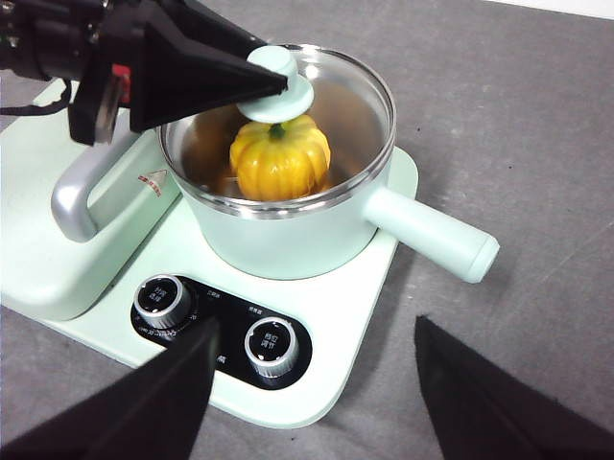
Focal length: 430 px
**Against the pot handle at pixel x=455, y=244, is the yellow pumpkin positioned right or left in this shot?**
left

**Assuming the yellow pumpkin stays put, should the pot handle be carried down or up in the picture to reach it?**
up

**In terms of width, is the pot handle larger than 69 mm?**
No

